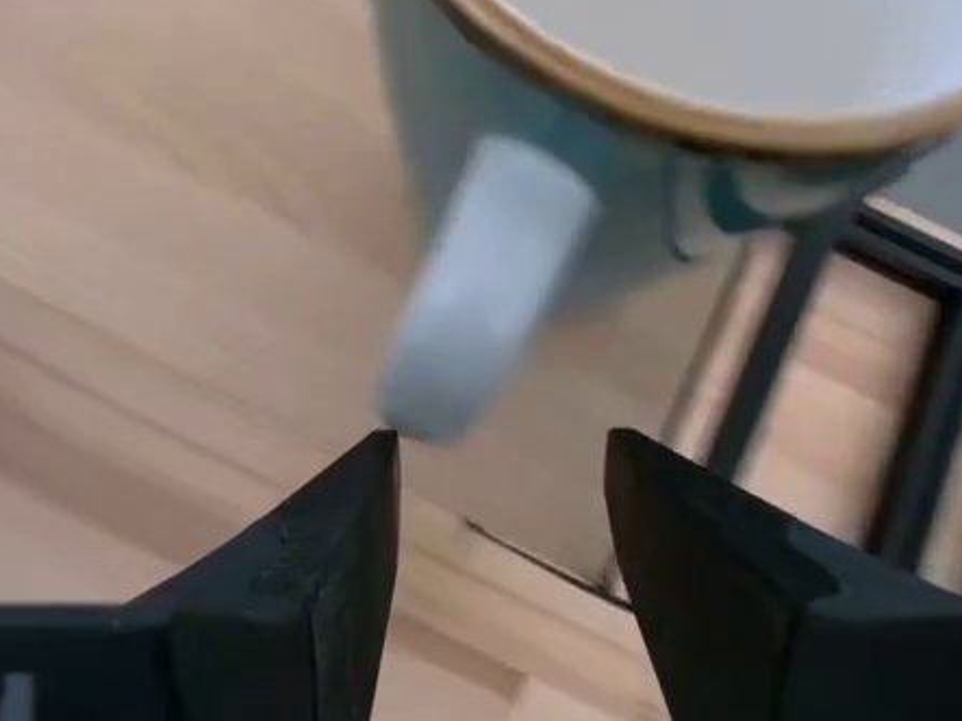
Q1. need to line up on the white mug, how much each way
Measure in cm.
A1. 1 to the right / 5 up

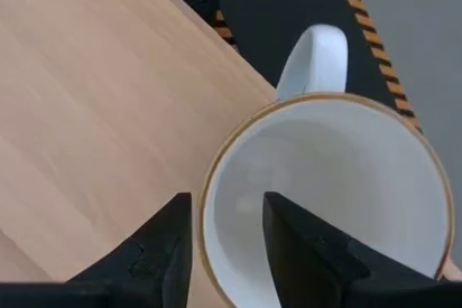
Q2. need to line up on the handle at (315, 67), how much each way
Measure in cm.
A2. 4 to the right / 3 up

